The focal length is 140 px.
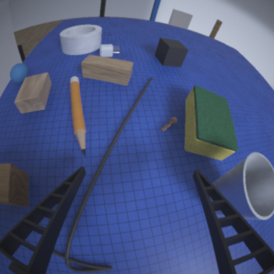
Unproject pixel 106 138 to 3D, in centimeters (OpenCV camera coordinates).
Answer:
(-4.0, 0.1, 18.0)

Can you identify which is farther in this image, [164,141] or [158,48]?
[158,48]

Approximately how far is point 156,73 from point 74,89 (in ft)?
0.56

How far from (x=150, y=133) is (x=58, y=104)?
0.15 metres

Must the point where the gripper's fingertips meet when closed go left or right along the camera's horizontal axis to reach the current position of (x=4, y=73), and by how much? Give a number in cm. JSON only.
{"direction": "left", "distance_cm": 68.1}

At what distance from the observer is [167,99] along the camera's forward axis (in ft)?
0.77

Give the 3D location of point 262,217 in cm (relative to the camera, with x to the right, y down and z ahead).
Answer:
(11.5, 7.6, 7.5)

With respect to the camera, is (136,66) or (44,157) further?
(136,66)

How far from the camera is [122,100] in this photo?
0.22m

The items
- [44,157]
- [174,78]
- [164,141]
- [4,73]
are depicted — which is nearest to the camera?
[44,157]

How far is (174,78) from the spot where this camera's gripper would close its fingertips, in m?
0.23

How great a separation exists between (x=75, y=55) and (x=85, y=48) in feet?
0.09

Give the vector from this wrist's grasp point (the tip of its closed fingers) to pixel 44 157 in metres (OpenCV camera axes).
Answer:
(-0.120, -0.007, 0.027)

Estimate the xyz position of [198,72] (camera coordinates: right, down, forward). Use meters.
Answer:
(0.161, -0.171, 0.316)

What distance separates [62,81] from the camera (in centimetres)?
22.2

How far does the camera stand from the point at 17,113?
174 millimetres

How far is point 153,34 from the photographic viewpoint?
41.4cm

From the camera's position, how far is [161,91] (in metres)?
0.24

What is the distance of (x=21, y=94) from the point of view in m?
0.16

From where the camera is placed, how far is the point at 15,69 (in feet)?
0.57

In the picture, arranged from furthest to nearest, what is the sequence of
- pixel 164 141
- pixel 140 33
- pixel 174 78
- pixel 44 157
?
pixel 140 33 > pixel 174 78 > pixel 164 141 > pixel 44 157

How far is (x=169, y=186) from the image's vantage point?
160 millimetres

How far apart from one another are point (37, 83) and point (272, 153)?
20.13 inches

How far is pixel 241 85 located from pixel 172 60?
27.0 centimetres

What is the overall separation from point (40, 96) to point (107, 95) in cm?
10.8

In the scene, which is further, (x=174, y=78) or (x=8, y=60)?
(x=8, y=60)
